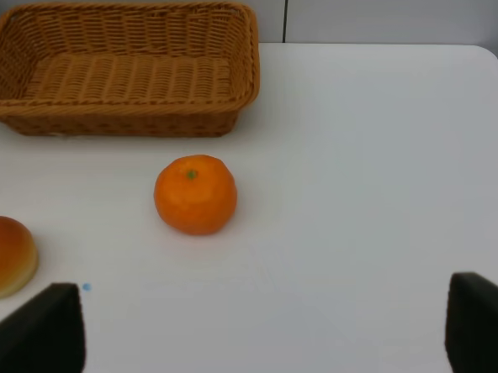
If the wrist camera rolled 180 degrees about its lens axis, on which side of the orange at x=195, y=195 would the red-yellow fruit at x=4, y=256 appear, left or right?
Right.
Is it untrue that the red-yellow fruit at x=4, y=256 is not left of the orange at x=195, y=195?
Yes.
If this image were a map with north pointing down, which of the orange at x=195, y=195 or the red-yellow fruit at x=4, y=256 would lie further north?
The red-yellow fruit.
